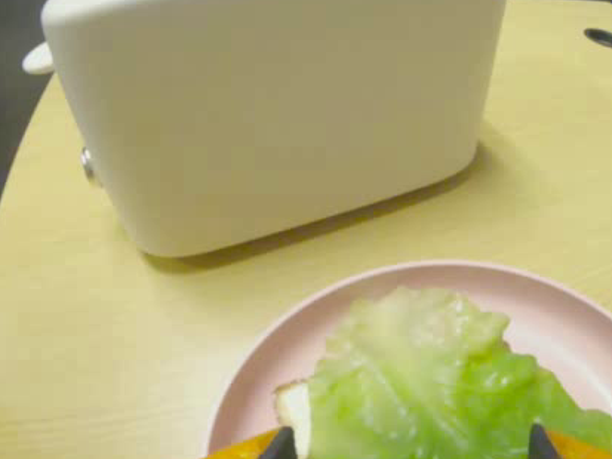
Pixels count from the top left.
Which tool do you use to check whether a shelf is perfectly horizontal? A spirit level
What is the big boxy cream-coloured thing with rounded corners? A toaster
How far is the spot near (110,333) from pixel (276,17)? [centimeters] Around 20.5cm
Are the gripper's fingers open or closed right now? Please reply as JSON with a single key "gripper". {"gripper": "open"}
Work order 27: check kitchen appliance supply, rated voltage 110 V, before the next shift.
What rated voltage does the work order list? The work order lists a rated voltage of 110 V.
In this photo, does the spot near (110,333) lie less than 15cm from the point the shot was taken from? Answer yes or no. No
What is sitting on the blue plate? The plate is pink; lettuce is on it.
